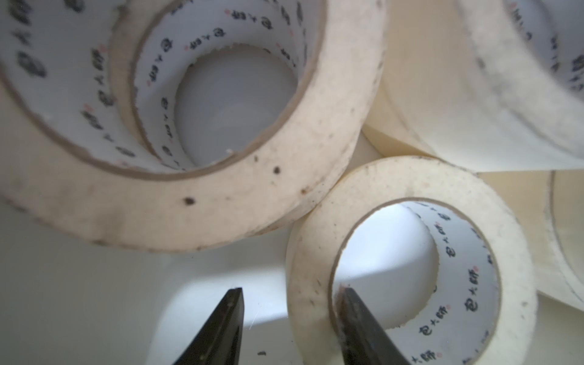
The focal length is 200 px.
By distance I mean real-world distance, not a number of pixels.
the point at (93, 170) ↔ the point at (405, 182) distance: 4.3 inches
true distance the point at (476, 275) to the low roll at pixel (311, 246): 3.5 inches
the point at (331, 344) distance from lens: 3.5 inches
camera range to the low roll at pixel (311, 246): 3.6 inches
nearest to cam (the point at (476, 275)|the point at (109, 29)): the point at (109, 29)
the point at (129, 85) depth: 3.2 inches
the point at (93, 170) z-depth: 1.9 inches
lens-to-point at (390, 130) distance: 4.0 inches
